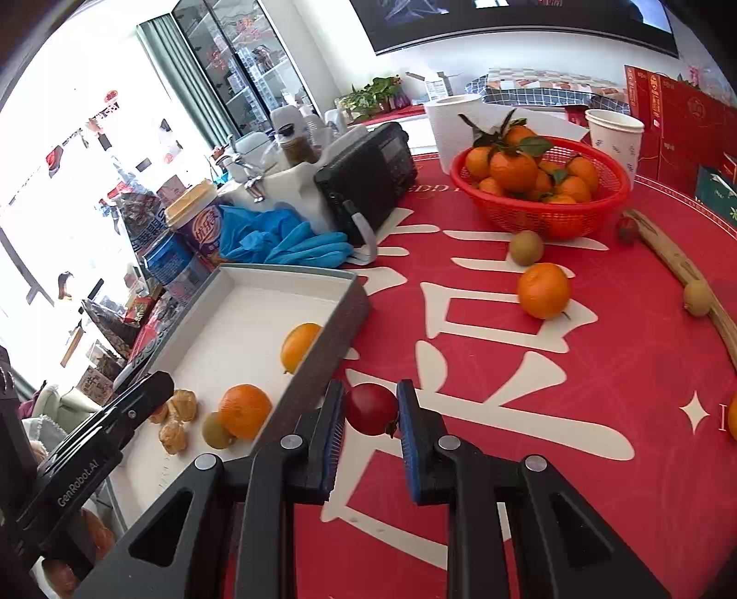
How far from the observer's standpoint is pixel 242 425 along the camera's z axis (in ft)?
0.516

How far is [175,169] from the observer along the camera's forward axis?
2559 millimetres

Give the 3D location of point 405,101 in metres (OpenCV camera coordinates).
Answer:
(0.216, -1.371, 1.436)

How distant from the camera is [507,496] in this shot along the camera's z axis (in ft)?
0.203

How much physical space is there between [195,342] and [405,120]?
63.31 inches

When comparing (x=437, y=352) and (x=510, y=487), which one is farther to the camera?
(x=437, y=352)

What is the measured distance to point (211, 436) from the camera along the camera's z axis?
16.3cm

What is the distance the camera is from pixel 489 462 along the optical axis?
0.072 meters

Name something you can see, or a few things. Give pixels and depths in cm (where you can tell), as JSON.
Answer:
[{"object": "curved wooden stick", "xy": [682, 267]}, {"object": "radio", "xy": [369, 175], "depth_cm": 26.1}, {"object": "small fruit", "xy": [697, 298]}, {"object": "greenish round fruit", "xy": [526, 248], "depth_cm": 18.0}, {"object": "dark red fruit", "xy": [371, 409], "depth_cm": 10.7}, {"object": "loose mandarin", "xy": [544, 290], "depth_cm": 14.4}]

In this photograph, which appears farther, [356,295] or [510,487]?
[356,295]

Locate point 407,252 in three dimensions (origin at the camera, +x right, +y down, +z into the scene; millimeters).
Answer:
(33, -57, 254)

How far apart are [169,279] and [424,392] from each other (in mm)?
327

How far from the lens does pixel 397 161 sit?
29.9 centimetres

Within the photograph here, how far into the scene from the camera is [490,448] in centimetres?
12.7

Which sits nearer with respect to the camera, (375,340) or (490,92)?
(375,340)

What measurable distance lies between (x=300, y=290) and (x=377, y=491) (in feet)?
0.605

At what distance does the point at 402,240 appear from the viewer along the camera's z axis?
0.884 ft

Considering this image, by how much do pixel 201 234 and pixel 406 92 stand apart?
69.88 inches
